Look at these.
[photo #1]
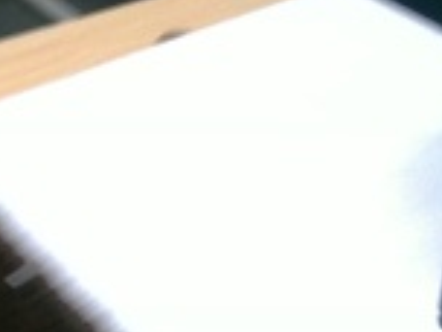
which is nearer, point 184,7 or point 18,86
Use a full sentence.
Out of point 184,7 and point 18,86, closest to the camera is point 18,86.
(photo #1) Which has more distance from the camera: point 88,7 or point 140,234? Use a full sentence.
Of point 140,234 and point 88,7, the more remote from the camera is point 88,7.
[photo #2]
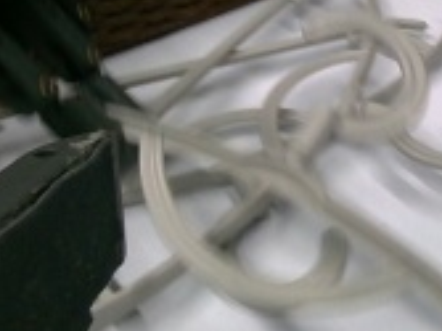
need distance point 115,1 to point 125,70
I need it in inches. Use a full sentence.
Going straight from point 115,1 to point 125,70 covers 1.9 inches.
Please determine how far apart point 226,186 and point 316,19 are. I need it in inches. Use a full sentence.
The distance of point 226,186 from point 316,19 is about 7.5 inches.
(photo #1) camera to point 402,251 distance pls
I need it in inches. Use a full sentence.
The range from the camera to point 402,251 is 16.6 inches.
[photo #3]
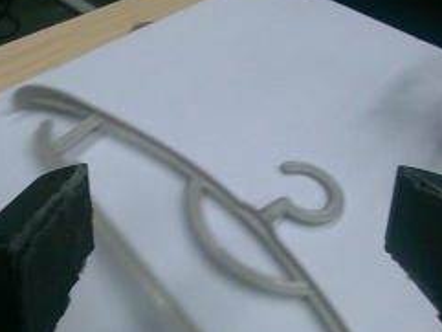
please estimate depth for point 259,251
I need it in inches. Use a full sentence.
From the lens, point 259,251 is about 11.5 inches away.
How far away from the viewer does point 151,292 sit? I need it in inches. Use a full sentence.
The camera depth at point 151,292 is 10.2 inches.
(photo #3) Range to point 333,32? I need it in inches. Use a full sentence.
The camera depth at point 333,32 is 20.8 inches.
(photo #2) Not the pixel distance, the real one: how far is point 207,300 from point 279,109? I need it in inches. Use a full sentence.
Point 207,300 and point 279,109 sit about 4.9 inches from each other.
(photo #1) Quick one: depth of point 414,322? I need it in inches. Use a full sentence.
Along the camera's viewing axis, point 414,322 is 14.8 inches out.
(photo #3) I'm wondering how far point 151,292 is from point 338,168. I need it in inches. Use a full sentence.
In the real scene, point 338,168 and point 151,292 are separated by 7.9 inches, point to point.
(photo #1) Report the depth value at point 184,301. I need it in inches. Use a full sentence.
Relative to the camera, point 184,301 sits at a depth of 13.6 inches.
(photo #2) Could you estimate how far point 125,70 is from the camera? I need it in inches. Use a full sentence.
From the lens, point 125,70 is about 16.5 inches away.
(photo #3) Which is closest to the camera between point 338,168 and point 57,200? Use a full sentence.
Looking at point 338,168 and point 57,200, what sits nearer the lens is point 57,200.
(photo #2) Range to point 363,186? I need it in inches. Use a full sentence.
The distance between the lens and point 363,186 is 11.9 inches.
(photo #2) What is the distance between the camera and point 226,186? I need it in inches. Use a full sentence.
In camera coordinates, point 226,186 has a depth of 12.4 inches.
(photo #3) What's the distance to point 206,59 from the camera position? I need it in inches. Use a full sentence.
Point 206,59 appears at a camera distance of 17.6 inches.
